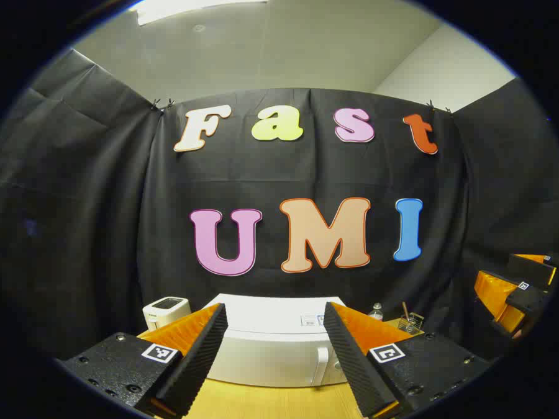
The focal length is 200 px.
<question>Can you tell how far the spot at column 320, row 365 is from the camera (cm)?</question>
<answer>around 27.4 centimetres</answer>
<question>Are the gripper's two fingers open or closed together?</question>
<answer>The gripper's two fingers are open, with a gap between them.</answer>
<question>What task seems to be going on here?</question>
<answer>The gripper seems to be facing a white box-shaped appliance on a table, perhaps about to open it or work with it, though no action is clear yet.</answer>
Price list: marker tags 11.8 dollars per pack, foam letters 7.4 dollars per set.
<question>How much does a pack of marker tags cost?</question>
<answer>A pack of marker tags costs 11.8 dollars.</answer>
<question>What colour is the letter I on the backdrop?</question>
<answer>Blue</answer>
